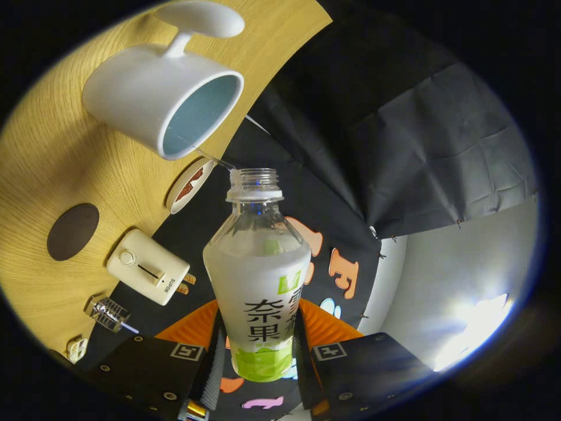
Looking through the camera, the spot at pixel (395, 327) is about 160.8 cm away.
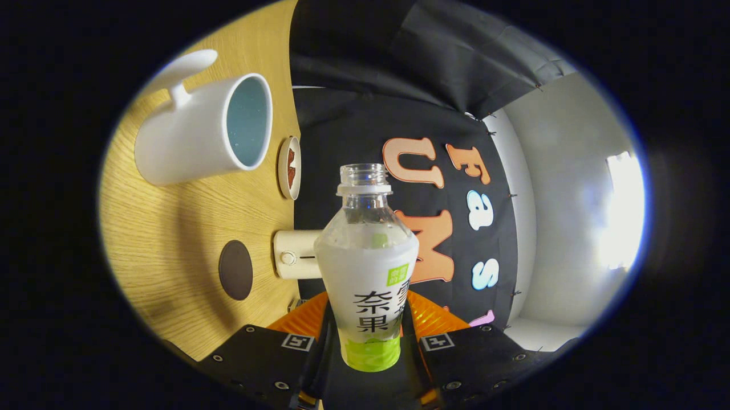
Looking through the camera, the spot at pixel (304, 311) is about 9.8 cm away.
